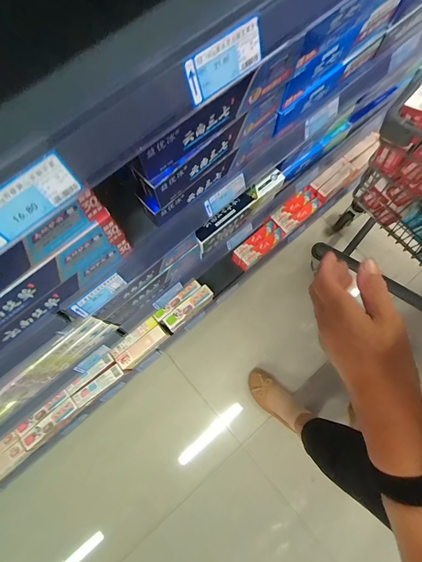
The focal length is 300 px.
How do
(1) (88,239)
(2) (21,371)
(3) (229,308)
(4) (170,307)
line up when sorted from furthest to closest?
(3) (229,308) → (4) (170,307) → (2) (21,371) → (1) (88,239)

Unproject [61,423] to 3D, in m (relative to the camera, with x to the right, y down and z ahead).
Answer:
(-0.399, 0.381, 0.797)

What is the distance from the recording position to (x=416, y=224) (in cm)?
65.1

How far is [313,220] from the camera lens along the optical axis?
1.00 m

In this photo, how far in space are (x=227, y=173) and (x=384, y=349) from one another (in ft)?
1.06

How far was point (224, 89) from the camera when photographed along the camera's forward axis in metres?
0.28

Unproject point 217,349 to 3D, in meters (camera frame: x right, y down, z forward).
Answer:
(0.029, 0.279, 1.219)

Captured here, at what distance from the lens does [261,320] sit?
54.10 inches

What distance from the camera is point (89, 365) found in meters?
0.70

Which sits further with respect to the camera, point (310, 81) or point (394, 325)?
point (310, 81)

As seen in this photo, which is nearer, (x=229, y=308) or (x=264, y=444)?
(x=264, y=444)

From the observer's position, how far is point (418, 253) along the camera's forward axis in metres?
0.66

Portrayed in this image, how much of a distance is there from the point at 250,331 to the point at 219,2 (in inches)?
46.28

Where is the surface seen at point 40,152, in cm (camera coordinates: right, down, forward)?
(-12.9, -9.8, 22.6)

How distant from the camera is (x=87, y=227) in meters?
0.33

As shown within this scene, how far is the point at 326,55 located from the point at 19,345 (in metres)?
0.58

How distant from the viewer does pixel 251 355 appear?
48.68 inches

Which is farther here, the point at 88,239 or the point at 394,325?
the point at 88,239

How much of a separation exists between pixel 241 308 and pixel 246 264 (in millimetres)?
547

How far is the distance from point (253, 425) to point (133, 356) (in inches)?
20.46

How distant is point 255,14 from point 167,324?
2.301 ft

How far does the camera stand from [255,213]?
693 millimetres

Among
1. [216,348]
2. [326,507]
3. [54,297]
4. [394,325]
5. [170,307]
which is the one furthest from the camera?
[216,348]
